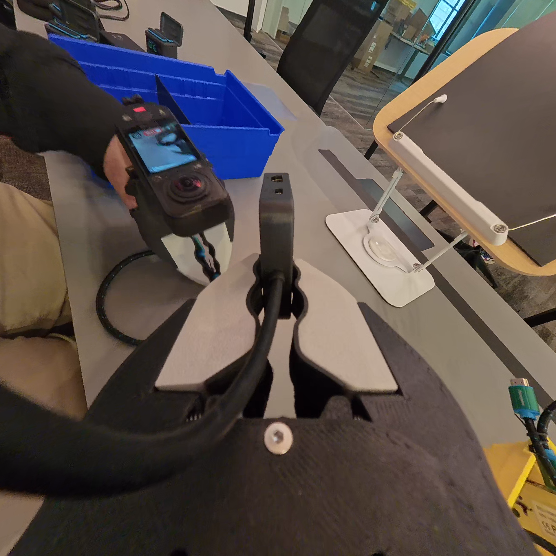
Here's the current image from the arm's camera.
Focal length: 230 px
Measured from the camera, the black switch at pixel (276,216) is 9 cm away.
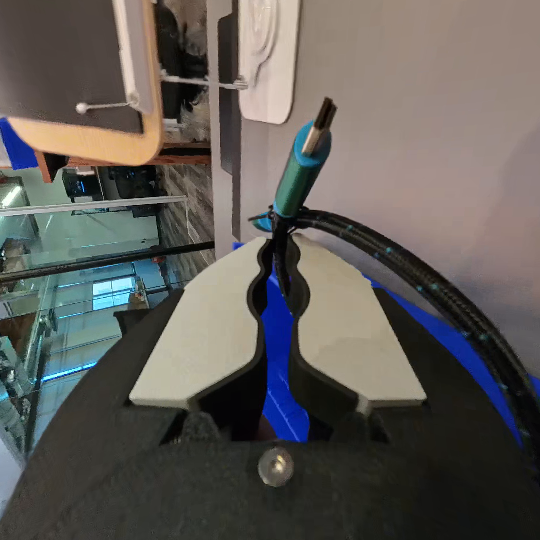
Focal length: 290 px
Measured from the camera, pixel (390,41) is 22 cm away.
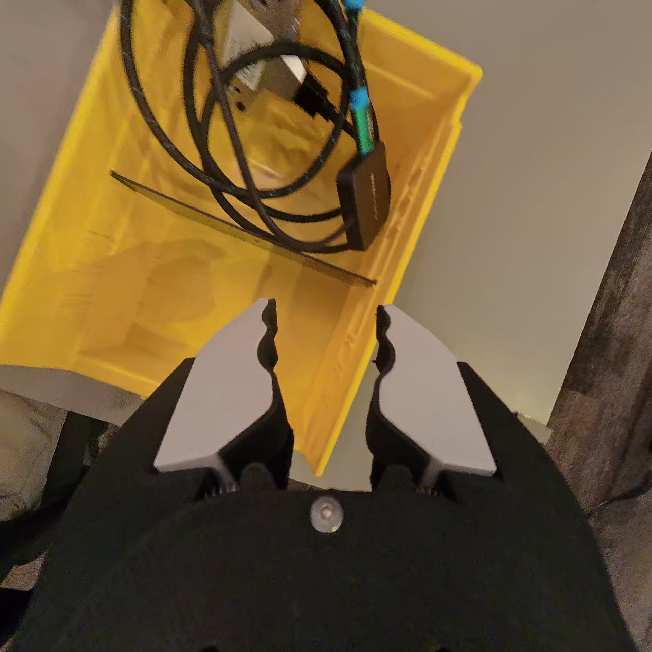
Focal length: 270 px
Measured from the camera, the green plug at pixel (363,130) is 18 cm away.
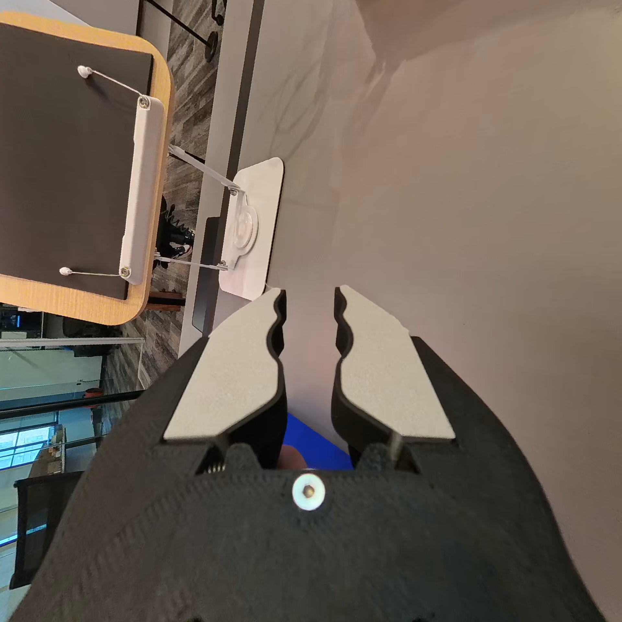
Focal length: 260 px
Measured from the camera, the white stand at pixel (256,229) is 43 cm away.
